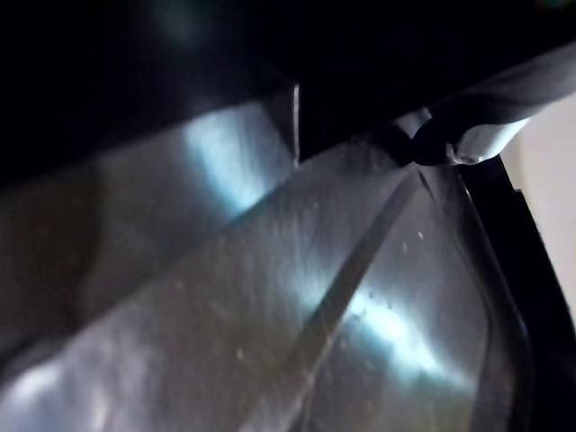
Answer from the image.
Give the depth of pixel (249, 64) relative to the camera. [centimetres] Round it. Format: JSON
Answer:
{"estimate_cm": 7}
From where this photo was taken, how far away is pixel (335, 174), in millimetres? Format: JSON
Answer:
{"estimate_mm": 92}
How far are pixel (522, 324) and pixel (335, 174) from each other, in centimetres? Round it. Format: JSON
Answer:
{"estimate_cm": 18}
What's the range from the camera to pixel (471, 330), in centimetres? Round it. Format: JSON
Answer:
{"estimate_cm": 14}
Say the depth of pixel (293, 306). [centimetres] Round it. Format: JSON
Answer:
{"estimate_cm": 7}
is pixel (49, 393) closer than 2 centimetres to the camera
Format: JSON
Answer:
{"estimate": false}
